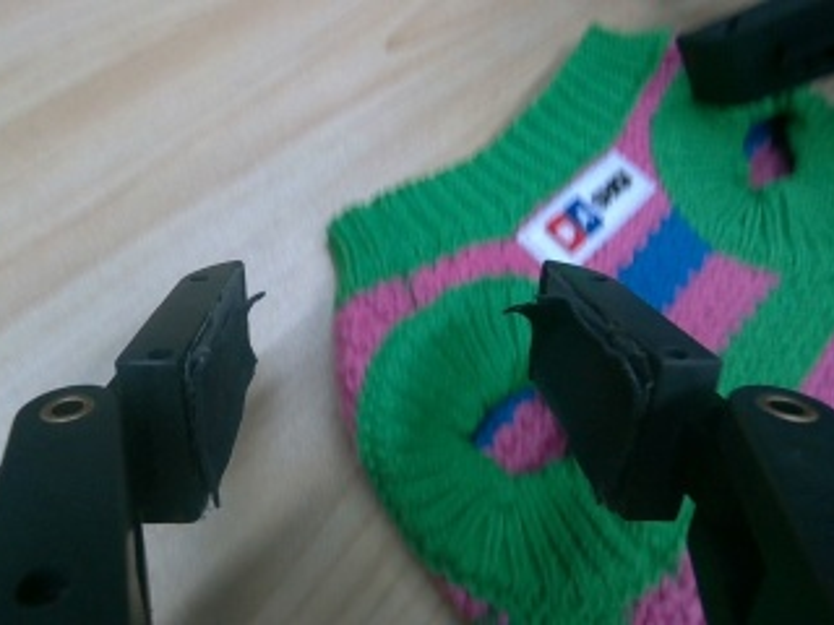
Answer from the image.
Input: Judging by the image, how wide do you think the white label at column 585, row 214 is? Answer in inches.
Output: about 0.6 inches
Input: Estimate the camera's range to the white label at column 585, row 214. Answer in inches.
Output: about 5.1 inches
